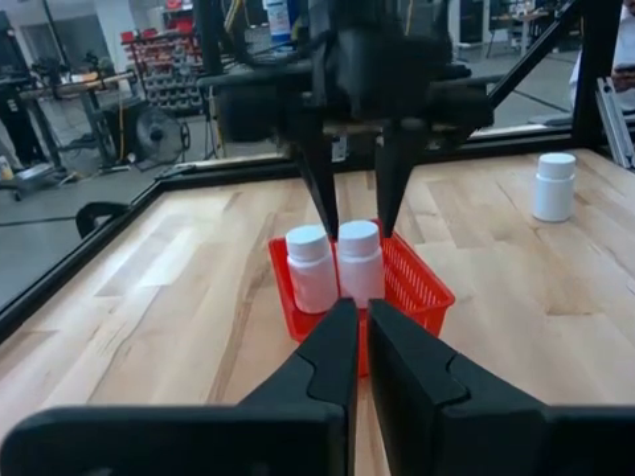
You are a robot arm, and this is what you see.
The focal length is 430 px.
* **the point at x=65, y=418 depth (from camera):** 3.4 centimetres.
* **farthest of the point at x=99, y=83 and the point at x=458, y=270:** The point at x=99, y=83.
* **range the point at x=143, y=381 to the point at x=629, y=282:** 43.2 centimetres.
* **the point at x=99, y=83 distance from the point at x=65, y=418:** 412.6 centimetres.
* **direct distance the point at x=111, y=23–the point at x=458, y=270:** 445.5 centimetres.
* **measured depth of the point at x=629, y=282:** 37.6 centimetres.
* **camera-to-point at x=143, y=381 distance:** 35.7 centimetres.
